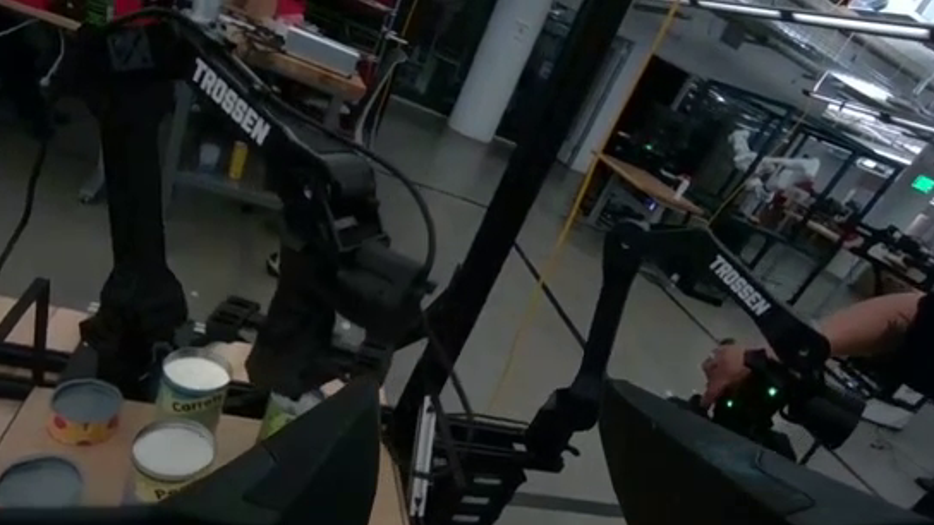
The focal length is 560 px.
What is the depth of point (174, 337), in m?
0.651
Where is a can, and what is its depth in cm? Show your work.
Location: (196, 373)
Endpoints: (162, 378), (225, 394)
Apparent size = √((225 − 162)² + (394 − 378)²) = 65 px
Actual size ≈ 6.1 cm
Depth = focal length × actual size / apparent size = 560 × 6.1 / 65 = 52.6 cm
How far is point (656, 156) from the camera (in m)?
4.960
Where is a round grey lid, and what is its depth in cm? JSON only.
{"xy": [40, 481], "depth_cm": 47.3}
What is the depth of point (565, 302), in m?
3.936
